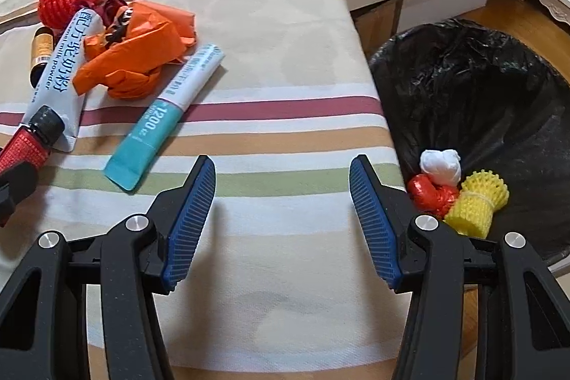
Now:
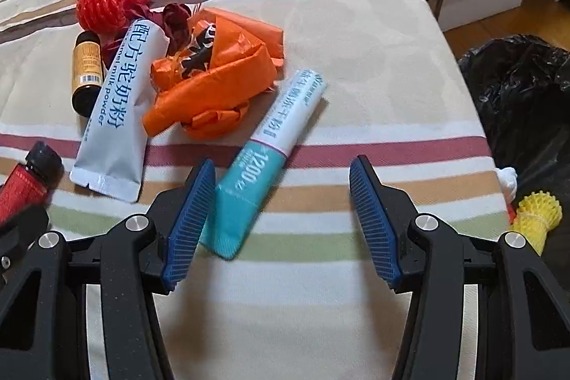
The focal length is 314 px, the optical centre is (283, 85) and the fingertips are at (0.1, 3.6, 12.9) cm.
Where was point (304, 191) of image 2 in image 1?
[197, 140]
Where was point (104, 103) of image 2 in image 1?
[51, 72]
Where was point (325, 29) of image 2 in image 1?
[236, 14]
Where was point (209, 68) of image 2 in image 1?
[124, 40]
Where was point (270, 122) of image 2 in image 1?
[172, 83]
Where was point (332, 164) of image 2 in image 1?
[222, 118]
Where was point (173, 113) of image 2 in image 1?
[94, 73]
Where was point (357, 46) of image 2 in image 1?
[263, 26]
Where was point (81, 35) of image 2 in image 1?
[40, 29]
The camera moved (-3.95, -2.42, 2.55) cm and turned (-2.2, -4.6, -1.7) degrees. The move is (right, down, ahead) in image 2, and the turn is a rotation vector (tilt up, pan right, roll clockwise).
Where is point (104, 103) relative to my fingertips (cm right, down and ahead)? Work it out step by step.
In image 1: (51, 72)
Lens distortion: too large to triangulate
Estimated depth ≈ 13.8 cm
Right of the camera ≈ -8.9 cm
Down from the camera ≈ 0.9 cm
Offset = (right, down, depth) - fingertips = (-8.9, 0.9, 13.8) - (0.1, 3.6, 12.9) = (-9.0, -2.7, 0.9) cm
Is that point where the fingertips would close? no
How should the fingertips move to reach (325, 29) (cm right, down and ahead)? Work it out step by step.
In image 1: (236, 14)
Lens distortion: small
With the camera's turn undone = (236, 14) rotated by (2.2, 4.6, 1.7) degrees = (263, 1)
Shift in x = 263 - 325 = -62 px
Pixels from centre = 263 - 283 = -20 px
Depth = (focal length * move right - pixels from centre * move ahead) / shift = (314 * (-3.95) - (-20) * 2.55) / (-62) = (-1240.3 - (-51)) / (-62) = -1189.3 / (-62) = 19.2 cm
Right of the camera = (x - centre x) * depth / focal length = (325 - 283) * 19.2 / 314 = 2.6 cm
Down from the camera = (y - centre y) * depth / focal length = (29 - 85) * 19.2 / 314 = -3.4 cm
Offset = (right, down, depth) - fingertips = (2.6, -3.4, 19.2) - (0.1, 3.6, 12.9) = (2.5, -7.0, 6.3) cm
Is that point where the fingertips would close? no
